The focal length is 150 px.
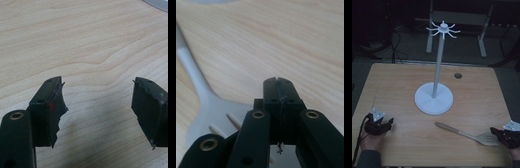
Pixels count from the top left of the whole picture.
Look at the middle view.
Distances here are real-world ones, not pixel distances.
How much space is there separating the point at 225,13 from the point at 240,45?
0.076 m

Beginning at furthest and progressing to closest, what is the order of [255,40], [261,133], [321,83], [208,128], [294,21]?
[294,21]
[255,40]
[321,83]
[208,128]
[261,133]

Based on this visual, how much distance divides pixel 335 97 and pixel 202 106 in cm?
14.4

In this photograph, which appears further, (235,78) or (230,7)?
(230,7)

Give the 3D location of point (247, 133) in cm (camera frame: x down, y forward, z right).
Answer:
(2.0, 6.1, -0.5)

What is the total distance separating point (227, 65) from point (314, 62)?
0.360ft

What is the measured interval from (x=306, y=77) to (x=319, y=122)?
0.121 meters

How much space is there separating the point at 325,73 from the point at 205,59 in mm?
152

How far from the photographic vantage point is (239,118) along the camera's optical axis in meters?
0.151

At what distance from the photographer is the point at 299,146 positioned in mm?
76

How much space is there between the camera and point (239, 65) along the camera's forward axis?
0.191 m

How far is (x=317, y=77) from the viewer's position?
7.13 inches

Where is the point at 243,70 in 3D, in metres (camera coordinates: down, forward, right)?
(-0.017, 0.187, -0.020)

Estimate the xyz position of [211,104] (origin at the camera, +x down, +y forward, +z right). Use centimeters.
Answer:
(2.2, 16.3, -5.2)

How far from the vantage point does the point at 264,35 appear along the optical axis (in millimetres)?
219

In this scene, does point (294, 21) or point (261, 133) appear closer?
point (261, 133)

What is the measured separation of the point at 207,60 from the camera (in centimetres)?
19.6

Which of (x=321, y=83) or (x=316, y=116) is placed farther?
(x=321, y=83)

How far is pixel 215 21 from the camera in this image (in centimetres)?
23.6

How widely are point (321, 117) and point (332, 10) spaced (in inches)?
9.50

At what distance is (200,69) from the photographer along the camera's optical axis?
0.189m

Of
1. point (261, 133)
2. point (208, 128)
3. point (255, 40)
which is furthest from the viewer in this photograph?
point (255, 40)

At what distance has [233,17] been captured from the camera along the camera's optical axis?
0.240 m
